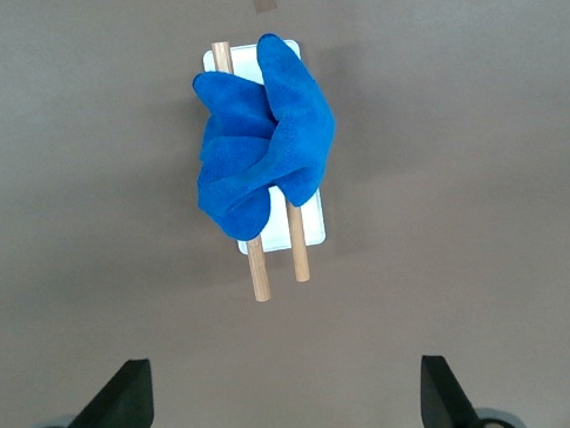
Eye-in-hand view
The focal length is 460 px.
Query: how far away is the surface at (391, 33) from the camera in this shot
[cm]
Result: 49.3
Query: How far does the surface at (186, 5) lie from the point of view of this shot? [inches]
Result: 19.0
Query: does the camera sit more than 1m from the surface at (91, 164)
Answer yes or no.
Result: no
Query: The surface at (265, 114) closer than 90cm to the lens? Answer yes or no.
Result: yes
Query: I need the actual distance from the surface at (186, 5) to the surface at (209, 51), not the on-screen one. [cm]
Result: 5.2
